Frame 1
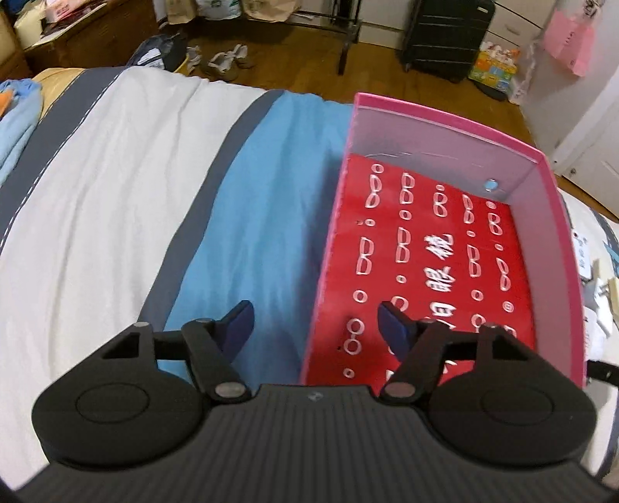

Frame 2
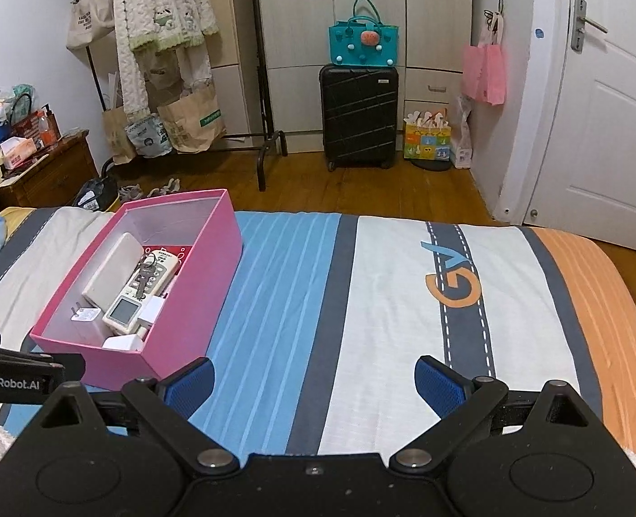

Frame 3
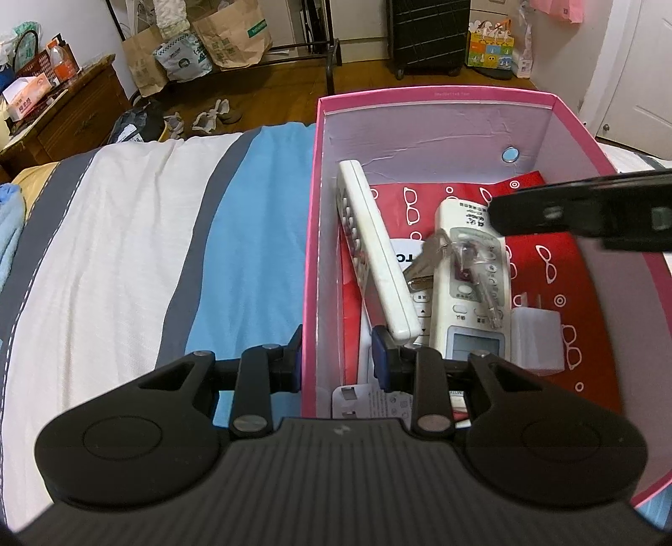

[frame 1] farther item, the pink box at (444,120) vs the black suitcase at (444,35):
the black suitcase
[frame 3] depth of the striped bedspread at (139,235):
301 mm
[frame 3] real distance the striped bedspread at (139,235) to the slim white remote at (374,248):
281 mm
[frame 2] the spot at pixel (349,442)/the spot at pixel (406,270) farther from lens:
the spot at pixel (406,270)
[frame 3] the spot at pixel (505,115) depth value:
213 mm
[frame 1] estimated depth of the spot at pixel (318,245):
272 mm
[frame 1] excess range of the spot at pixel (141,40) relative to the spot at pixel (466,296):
453 mm
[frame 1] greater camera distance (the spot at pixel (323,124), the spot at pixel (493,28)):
the spot at pixel (493,28)
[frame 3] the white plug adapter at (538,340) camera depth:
164 mm
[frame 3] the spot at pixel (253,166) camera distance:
335 mm
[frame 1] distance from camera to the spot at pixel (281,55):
1149 mm
